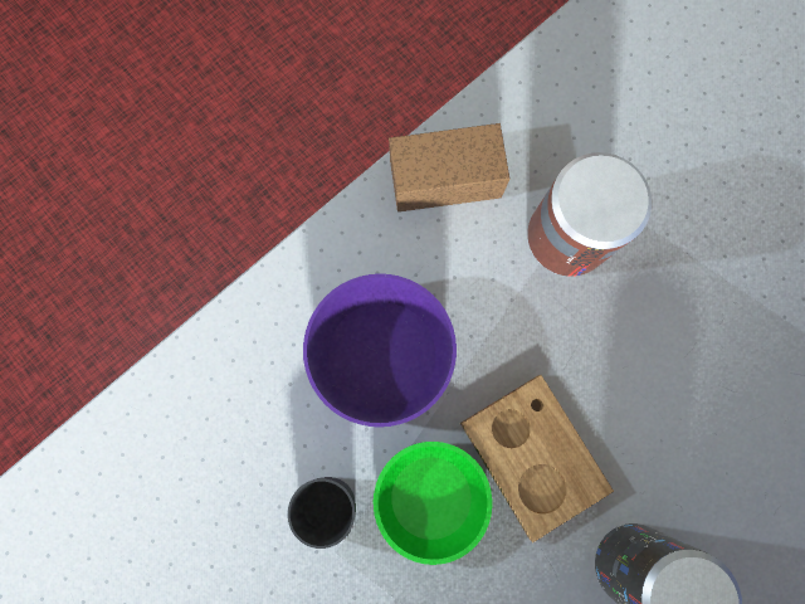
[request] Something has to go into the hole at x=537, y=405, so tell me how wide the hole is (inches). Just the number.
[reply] 0.4
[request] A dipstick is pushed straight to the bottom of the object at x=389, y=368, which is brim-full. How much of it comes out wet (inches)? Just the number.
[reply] 2.3
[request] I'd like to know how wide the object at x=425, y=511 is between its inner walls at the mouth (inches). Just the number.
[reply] 3.4
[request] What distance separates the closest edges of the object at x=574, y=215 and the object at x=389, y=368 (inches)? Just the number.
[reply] 3.9
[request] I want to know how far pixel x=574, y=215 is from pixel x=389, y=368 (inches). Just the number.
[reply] 7.9
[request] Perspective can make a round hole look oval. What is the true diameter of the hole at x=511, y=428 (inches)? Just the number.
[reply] 1.3
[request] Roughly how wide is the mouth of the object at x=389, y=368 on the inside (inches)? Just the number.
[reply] 4.4
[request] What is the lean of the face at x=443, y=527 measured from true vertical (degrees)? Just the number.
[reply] 90
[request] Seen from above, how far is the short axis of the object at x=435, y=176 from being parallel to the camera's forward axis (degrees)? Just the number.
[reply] 8
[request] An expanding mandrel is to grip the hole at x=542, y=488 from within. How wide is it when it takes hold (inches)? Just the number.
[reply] 1.5
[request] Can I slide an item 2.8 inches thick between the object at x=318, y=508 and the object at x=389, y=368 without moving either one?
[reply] No.
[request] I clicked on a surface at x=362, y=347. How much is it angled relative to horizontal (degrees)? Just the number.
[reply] 0
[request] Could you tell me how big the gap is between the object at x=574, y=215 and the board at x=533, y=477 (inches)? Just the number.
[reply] 3.6
